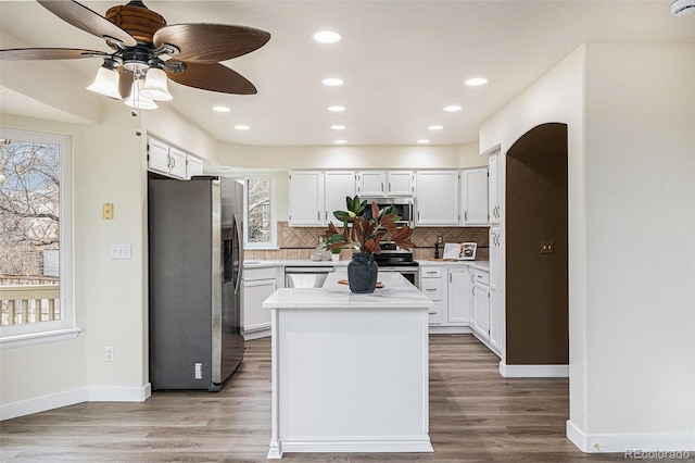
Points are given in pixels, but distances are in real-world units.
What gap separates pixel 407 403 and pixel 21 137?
3196mm

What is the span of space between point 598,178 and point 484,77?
3.52 ft

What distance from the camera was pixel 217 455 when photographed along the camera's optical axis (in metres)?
2.71

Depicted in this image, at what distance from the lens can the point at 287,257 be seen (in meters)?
6.48

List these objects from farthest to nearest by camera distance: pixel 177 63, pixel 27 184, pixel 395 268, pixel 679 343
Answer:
pixel 395 268, pixel 27 184, pixel 679 343, pixel 177 63

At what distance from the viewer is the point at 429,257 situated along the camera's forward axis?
6426 millimetres

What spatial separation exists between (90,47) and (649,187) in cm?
328

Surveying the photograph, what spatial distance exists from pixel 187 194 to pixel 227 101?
2.70 feet

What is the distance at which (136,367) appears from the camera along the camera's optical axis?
363cm

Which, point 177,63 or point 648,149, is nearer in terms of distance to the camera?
point 177,63

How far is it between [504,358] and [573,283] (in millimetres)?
1569

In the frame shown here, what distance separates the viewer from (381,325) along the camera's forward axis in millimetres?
2725

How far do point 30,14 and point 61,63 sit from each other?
0.85m

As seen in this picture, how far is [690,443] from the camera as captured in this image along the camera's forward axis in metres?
2.72

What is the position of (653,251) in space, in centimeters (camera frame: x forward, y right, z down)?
(273, 174, 11)

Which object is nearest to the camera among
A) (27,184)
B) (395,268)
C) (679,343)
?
(679,343)

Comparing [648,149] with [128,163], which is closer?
[648,149]

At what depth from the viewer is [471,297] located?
224 inches

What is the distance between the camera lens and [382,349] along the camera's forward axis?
8.93 feet

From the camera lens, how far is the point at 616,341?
2.73 meters

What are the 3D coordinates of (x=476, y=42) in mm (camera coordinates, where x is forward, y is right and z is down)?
(2672, 716, -1049)

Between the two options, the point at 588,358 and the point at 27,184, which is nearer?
the point at 588,358

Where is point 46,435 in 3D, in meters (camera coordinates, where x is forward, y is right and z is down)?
(3.00, -1.88, 1.27)
